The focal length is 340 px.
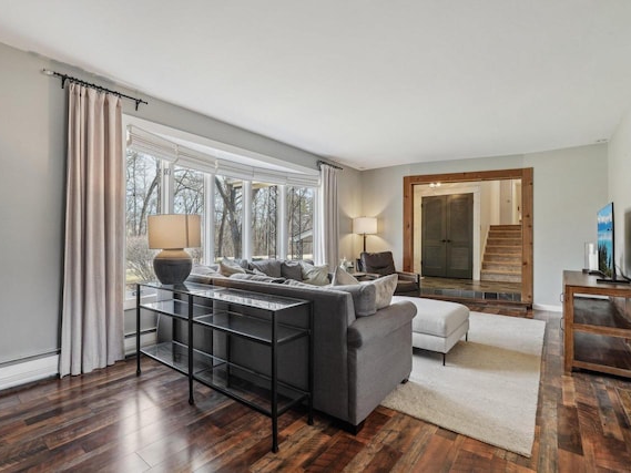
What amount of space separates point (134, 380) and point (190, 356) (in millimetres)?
714

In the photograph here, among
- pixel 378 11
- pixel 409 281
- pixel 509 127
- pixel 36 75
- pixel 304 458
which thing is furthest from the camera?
pixel 409 281

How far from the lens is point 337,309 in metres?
2.01

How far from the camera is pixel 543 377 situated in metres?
2.81

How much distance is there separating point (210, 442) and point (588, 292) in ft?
9.77

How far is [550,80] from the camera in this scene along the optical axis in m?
2.97

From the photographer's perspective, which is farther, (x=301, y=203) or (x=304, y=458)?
(x=301, y=203)

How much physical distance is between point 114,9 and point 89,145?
46.3 inches

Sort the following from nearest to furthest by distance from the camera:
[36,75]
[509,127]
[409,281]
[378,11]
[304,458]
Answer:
1. [304,458]
2. [378,11]
3. [36,75]
4. [509,127]
5. [409,281]

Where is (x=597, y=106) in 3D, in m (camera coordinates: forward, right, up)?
(3.58, 2.86, 1.32)

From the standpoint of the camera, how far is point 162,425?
6.56 feet

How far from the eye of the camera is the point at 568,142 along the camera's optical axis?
4.94m

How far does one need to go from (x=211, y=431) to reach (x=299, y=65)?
2633 millimetres

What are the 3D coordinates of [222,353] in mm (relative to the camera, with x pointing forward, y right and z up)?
(2660, -732, -921)

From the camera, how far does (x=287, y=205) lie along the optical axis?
5433mm

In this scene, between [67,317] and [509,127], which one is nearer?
[67,317]

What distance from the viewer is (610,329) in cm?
276

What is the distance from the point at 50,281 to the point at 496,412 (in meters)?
3.35

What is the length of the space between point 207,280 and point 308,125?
2.33 metres

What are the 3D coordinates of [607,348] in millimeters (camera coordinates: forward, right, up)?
(3246, 2678, -1030)

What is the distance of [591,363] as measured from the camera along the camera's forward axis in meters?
2.87

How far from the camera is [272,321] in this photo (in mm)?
1829

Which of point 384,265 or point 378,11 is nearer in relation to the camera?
point 378,11
